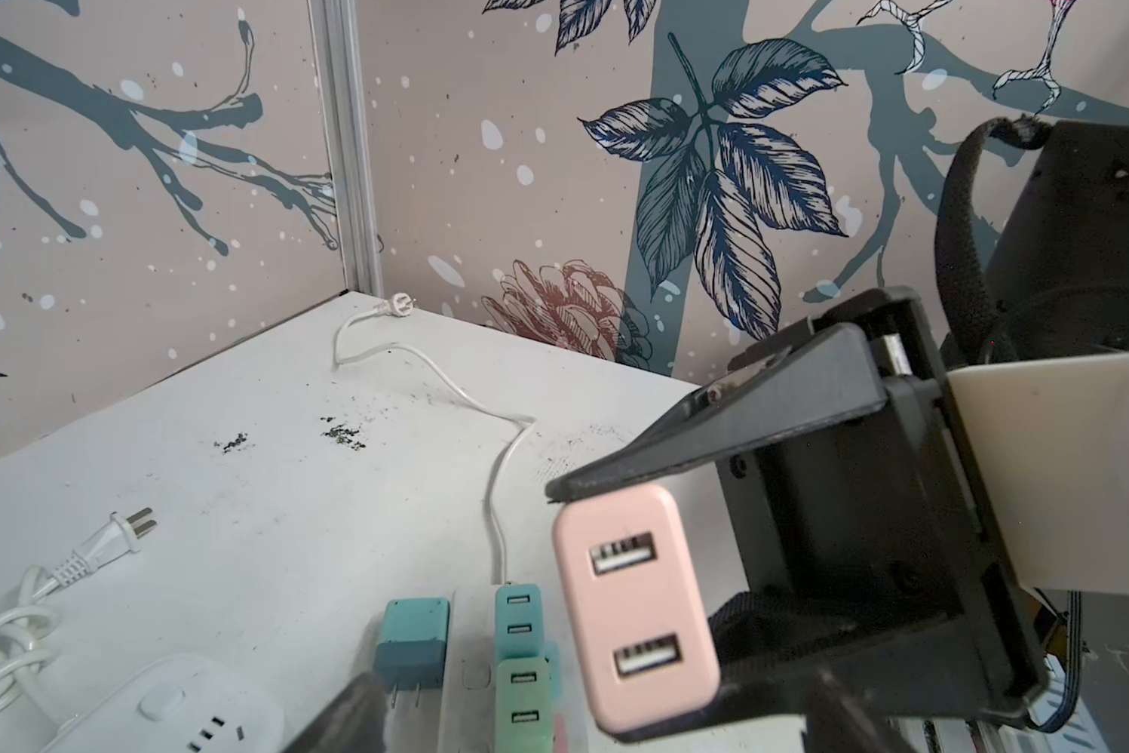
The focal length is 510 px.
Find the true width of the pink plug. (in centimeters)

2.4 centimetres

